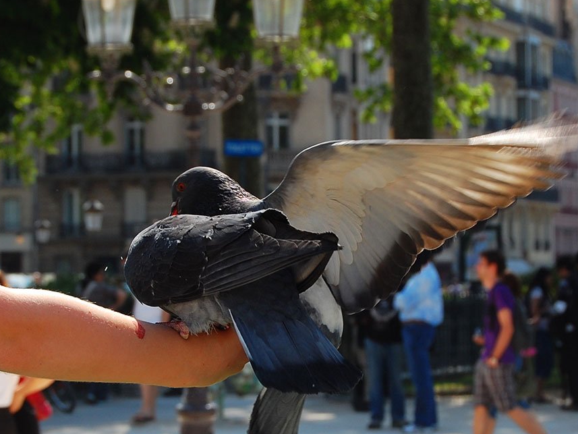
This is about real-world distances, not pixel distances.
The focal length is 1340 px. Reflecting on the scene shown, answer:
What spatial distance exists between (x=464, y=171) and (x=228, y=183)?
457 mm

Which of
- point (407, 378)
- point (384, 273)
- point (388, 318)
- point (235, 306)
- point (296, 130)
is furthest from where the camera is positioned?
point (296, 130)

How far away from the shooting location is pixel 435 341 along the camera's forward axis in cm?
2097

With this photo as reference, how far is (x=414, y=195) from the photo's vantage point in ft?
8.78

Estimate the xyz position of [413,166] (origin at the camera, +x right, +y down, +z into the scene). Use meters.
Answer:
(0.24, -0.10, 2.62)

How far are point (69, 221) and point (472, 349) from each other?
45.5m

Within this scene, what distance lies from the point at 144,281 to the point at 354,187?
0.62 m

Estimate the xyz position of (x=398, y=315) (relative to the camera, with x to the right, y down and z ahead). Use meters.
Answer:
(1.25, 1.12, 15.32)

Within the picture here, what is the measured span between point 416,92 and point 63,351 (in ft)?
56.5

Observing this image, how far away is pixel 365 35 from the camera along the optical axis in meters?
27.8

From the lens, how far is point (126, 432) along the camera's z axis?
1575cm

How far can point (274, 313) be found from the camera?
210 cm

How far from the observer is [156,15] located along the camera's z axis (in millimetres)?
23260

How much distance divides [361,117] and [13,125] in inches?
295

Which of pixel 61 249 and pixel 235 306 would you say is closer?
pixel 235 306

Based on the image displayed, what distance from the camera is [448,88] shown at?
27.7 metres

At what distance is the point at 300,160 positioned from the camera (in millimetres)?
2589

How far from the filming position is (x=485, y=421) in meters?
12.3

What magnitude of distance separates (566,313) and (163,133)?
156 feet

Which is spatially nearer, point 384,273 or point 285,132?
point 384,273

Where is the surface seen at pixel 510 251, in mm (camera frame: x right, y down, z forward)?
(12902, 2013, 78670)

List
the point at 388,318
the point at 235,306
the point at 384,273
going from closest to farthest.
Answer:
1. the point at 235,306
2. the point at 384,273
3. the point at 388,318

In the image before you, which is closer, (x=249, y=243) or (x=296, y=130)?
(x=249, y=243)
